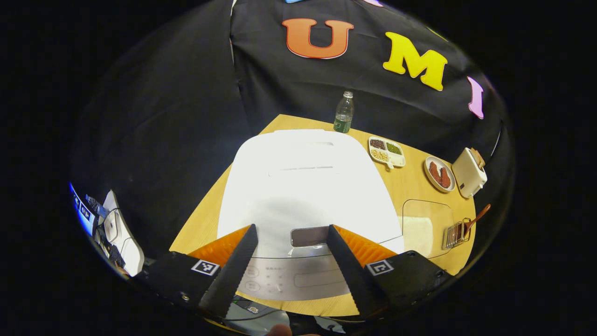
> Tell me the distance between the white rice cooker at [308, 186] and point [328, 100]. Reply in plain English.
21.9 inches or so.
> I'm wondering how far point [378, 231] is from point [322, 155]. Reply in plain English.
It comes to 6.1 inches.
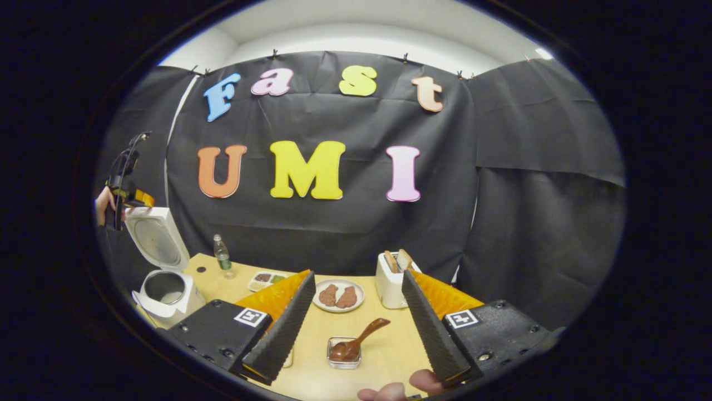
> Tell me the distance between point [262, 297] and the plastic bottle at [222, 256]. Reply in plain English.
26.3 inches or so.
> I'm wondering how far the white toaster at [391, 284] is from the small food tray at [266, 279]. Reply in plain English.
It comes to 19.7 inches.
